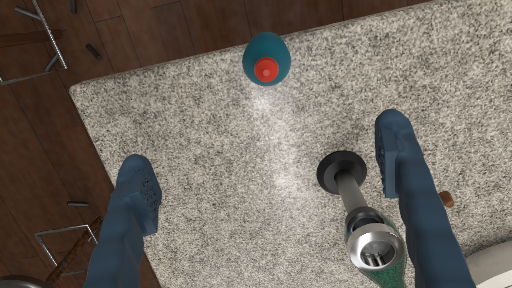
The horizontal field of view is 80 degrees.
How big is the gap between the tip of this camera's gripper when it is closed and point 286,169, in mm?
452

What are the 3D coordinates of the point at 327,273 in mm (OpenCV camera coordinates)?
(171, 310, 733)

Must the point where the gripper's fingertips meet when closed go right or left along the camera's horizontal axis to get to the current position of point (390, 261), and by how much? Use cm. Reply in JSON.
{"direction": "right", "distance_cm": 18.1}

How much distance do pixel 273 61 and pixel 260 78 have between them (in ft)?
0.087

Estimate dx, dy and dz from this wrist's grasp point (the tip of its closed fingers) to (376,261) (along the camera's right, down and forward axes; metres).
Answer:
(0.167, 0.159, 0.256)

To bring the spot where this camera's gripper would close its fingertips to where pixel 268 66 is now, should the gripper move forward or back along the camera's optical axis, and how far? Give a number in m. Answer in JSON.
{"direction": "forward", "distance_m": 0.200}

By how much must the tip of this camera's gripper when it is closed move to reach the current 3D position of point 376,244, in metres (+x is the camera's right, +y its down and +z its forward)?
(0.165, 0.134, 0.252)

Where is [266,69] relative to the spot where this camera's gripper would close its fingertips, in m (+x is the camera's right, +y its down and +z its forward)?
(0.009, -0.098, 0.198)

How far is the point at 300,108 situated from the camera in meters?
0.569

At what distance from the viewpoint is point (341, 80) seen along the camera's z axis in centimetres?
54.5

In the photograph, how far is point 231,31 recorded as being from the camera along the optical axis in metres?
1.415

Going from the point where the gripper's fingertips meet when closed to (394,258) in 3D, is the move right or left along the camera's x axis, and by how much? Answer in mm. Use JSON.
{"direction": "right", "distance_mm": 185}

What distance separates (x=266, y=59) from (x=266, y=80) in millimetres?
26

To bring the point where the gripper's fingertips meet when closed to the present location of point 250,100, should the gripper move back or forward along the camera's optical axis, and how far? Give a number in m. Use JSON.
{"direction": "forward", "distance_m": 0.389}

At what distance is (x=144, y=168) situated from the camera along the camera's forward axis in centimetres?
16.5

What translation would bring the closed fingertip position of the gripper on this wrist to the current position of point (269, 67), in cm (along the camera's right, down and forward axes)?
(1.3, -10.1, 20.0)

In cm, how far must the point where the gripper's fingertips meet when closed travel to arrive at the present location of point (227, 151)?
43.8

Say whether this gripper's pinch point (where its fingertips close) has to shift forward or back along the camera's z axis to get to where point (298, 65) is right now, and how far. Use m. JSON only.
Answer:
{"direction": "forward", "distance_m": 0.361}

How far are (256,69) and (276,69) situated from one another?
25 millimetres

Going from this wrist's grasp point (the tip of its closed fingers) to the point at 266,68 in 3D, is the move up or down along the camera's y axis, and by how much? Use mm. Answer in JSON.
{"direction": "up", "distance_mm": 100}
